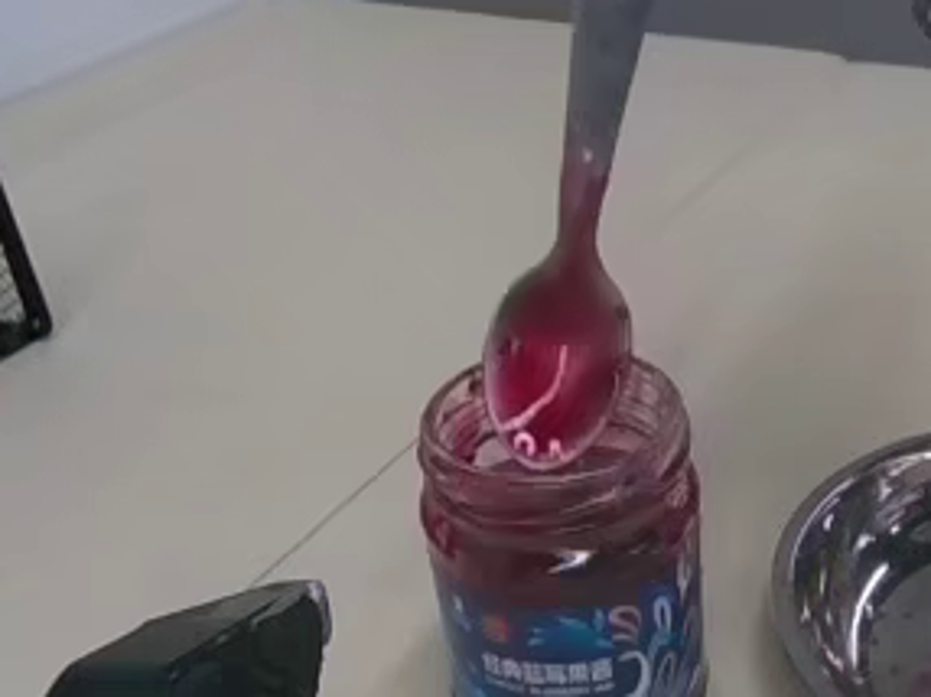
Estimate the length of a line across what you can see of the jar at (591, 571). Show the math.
Physical span ≈ 5.2 cm
Edge pixels: (438, 580), (698, 565)
Apparent span = √((698 − 438)² + (580 − 565)²) = 260 px
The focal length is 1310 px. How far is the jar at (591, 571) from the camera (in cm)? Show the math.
Distance = focal length × physical span / apparent span = 1310 × 5.2 / 260 = 26.2 cm
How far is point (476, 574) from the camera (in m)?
0.25
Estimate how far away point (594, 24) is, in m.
0.23
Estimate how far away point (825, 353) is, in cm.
42.5
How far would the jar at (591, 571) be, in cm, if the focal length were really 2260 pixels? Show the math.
Distance = focal length × physical span / apparent span = 2260 × 5.2 / 260 = 45.2 cm
